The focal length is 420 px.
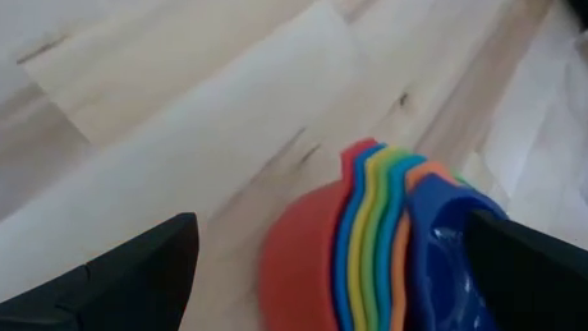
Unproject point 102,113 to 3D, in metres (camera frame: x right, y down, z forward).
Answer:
(-0.069, -0.019, 0.148)

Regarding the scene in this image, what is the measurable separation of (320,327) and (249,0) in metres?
0.15

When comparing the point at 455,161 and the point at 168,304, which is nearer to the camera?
the point at 168,304

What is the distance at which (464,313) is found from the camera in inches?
4.73

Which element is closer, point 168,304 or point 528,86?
point 168,304

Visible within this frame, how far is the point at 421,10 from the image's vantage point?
10.87 inches

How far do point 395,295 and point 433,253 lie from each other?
1.8cm

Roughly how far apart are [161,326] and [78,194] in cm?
7.3

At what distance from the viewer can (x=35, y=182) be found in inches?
5.18

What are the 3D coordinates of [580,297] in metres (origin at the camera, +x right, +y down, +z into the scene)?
(0.048, 0.022, 0.069)

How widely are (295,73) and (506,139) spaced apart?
0.18 m

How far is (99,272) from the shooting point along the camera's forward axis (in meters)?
0.07

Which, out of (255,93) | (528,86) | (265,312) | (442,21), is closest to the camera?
(265,312)

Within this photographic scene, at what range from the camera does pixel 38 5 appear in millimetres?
145

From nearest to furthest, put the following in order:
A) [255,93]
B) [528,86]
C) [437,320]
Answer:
[437,320] → [255,93] → [528,86]

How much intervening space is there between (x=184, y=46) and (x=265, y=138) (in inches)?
2.03

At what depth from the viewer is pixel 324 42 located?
0.22 meters

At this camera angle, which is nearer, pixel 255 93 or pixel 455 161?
pixel 255 93

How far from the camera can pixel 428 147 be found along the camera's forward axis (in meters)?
0.24

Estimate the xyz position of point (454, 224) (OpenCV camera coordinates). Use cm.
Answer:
(5.0, 1.8, 12.9)

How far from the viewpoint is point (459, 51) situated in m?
0.29

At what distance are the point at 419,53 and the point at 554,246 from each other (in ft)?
0.67

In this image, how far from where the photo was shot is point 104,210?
0.461 ft
